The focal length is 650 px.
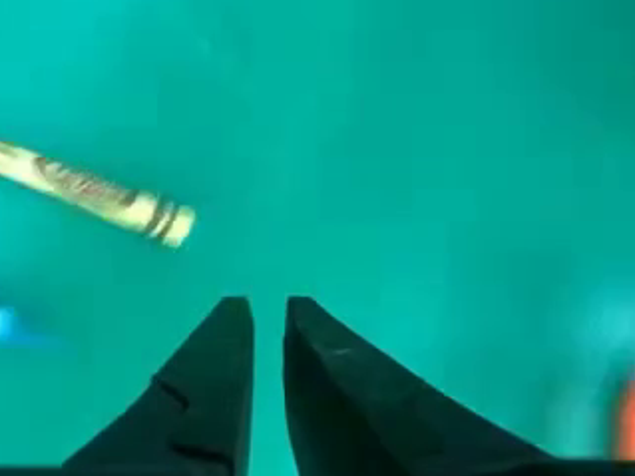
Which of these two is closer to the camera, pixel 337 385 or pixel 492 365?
pixel 337 385

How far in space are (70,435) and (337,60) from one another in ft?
0.46

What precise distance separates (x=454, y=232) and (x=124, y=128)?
0.12 metres

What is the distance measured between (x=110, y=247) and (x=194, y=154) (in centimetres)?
3.7

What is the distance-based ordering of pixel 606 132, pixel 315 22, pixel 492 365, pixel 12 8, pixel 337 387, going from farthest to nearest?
1. pixel 606 132
2. pixel 492 365
3. pixel 315 22
4. pixel 12 8
5. pixel 337 387

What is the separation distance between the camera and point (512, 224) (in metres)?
0.24

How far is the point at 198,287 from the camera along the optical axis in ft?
0.61

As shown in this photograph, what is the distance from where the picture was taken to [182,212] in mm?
184

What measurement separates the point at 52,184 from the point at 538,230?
0.17 metres

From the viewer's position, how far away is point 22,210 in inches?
6.45

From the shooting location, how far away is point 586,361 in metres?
0.25

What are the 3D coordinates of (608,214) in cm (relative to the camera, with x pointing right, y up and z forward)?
(10.7, 0.9, 26.0)

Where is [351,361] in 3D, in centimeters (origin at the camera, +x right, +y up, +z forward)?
(0.4, -1.5, 8.3)

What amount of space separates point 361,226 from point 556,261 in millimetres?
80

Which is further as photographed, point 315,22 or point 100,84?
point 315,22

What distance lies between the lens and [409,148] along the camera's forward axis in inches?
8.73

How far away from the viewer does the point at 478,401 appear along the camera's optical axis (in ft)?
0.74

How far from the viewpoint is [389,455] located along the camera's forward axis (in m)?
0.06

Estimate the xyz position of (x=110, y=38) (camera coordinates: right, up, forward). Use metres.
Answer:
(-0.059, 0.057, 0.178)

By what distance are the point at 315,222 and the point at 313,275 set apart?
0.02 m

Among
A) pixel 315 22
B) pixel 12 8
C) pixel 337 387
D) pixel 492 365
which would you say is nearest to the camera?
pixel 337 387

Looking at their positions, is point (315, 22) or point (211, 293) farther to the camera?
point (315, 22)

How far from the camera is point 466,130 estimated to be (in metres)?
0.23
